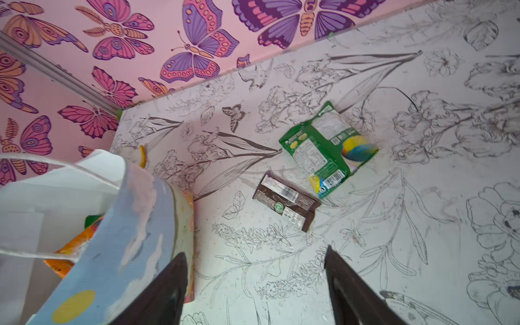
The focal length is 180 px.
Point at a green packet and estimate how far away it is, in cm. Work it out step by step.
Position in the image: (329, 149)
Edge pixels: (306, 121), (350, 175)
Span in the image = √((350 − 306)² + (175 − 121)²) = 70 px
Real span ≈ 14.0 cm
Depth = focal length × real span ÷ span in the image = 180 × 14.0 ÷ 70 = 36.0 cm
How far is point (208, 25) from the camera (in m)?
0.49
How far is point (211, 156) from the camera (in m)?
0.48
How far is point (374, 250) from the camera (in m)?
0.29
